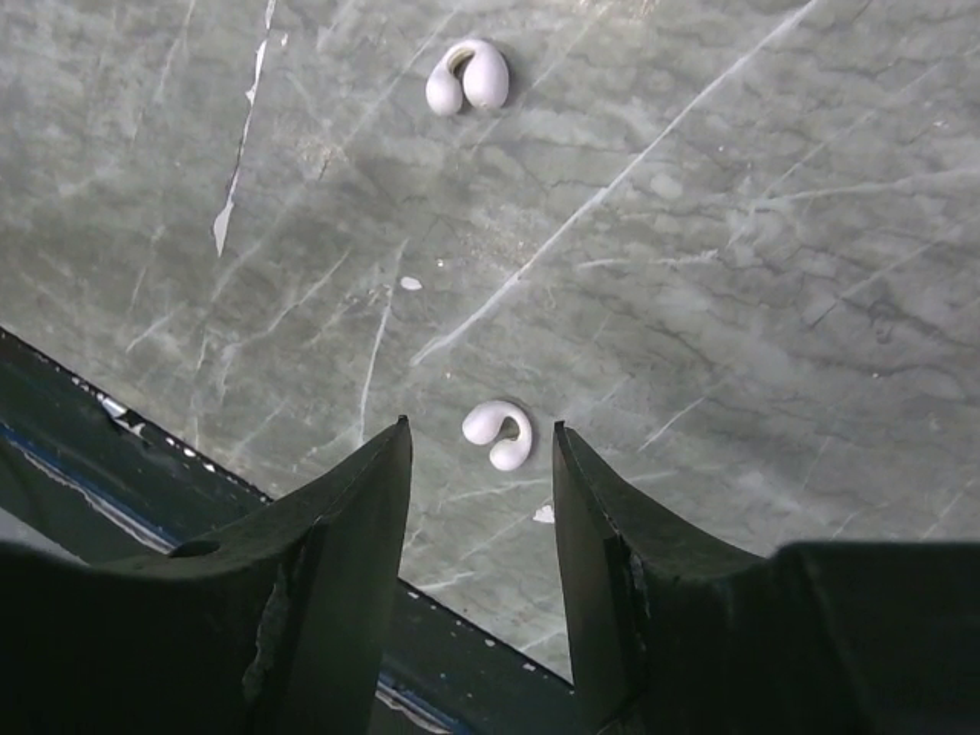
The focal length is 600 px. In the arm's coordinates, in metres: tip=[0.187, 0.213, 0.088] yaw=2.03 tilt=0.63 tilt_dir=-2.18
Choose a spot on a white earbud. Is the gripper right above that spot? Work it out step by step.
White earbud: pixel (484, 84)
Where the gripper would land: (561, 349)
Offset right in the image ~ -0.024 m
Offset up in the image ~ 0.088 m
Image right, in the arm's axes = (cos(yaw), sin(yaw)) = (cos(2.03), sin(2.03)) = (-0.443, 0.896)
Image up, in the arm's axes = (-sin(yaw), cos(yaw)) = (-0.896, -0.443)
Move = offset right * image right + offset up * image up = -0.024 * (-0.443, 0.896) + 0.088 * (-0.896, -0.443) = (-0.068, -0.060) m
Target = tip + move = (0.187, 0.213) + (-0.068, -0.060) = (0.119, 0.153) m
Distance to move = sqrt((-0.068)**2 + (-0.060)**2) = 0.091 m
Lined up (within 0.02 m)? 0.091 >= 0.02, so no
